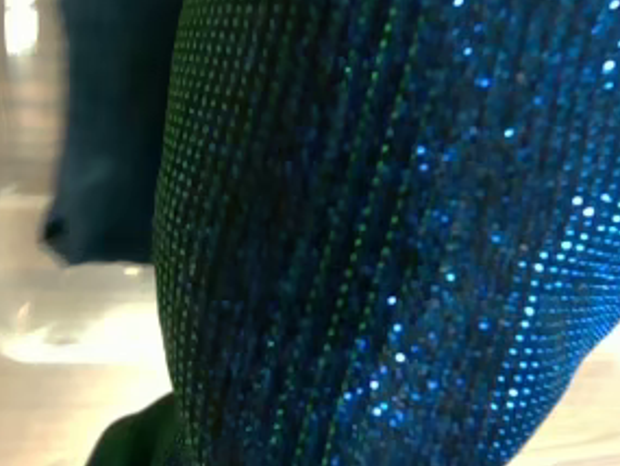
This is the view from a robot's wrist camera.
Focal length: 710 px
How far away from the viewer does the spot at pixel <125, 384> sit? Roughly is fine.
Approx. 12 inches.
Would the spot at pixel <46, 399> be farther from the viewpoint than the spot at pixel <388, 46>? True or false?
True.
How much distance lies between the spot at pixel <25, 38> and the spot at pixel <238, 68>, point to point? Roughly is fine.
Approx. 8 inches.
